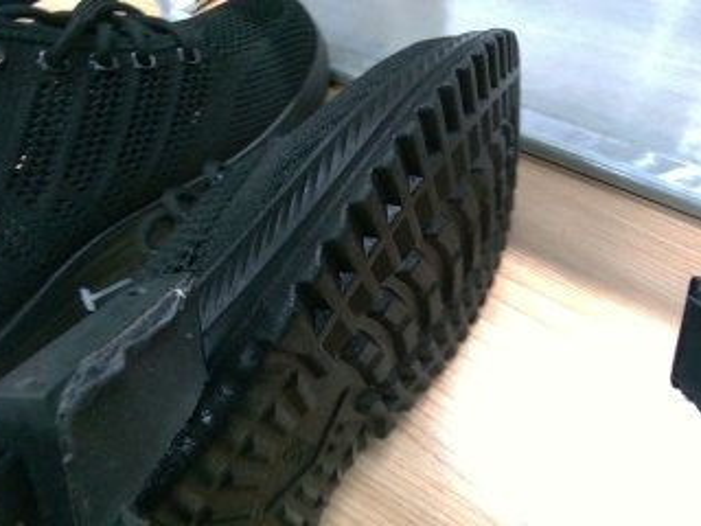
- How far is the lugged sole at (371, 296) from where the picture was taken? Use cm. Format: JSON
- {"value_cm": 12.6}
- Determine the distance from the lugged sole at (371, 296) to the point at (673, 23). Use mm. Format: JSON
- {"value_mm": 280}
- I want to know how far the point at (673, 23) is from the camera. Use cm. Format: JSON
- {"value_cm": 26.6}
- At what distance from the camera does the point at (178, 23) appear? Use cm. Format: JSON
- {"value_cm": 23.1}
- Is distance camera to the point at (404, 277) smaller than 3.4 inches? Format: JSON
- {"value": false}
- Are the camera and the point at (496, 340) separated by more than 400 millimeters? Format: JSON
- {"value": false}
